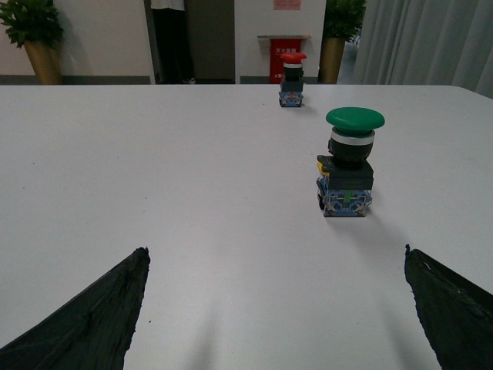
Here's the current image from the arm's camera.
1. fingertips—the green-capped button near <351, 119> distance? Use centimeters. Tell me briefly.
My estimate: 13.6 centimetres.
